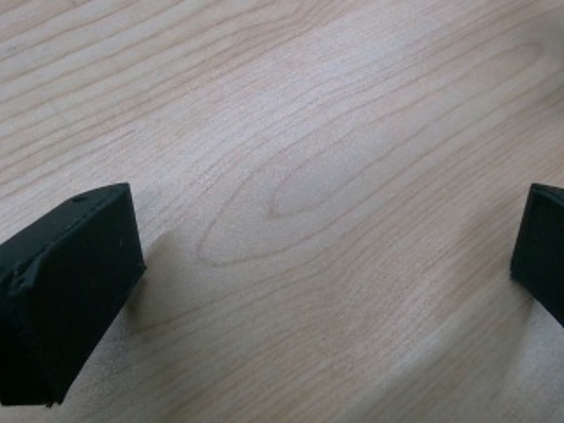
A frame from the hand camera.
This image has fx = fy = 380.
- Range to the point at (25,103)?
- 0.120 m
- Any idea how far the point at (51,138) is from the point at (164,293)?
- 0.059 m
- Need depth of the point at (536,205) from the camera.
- 0.076 m
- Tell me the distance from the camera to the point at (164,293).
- 0.097 m
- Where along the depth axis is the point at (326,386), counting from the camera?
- 0.086 m
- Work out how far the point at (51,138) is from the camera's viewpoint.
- 0.115 m
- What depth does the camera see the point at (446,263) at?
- 0.095 m
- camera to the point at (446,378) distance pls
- 0.085 m
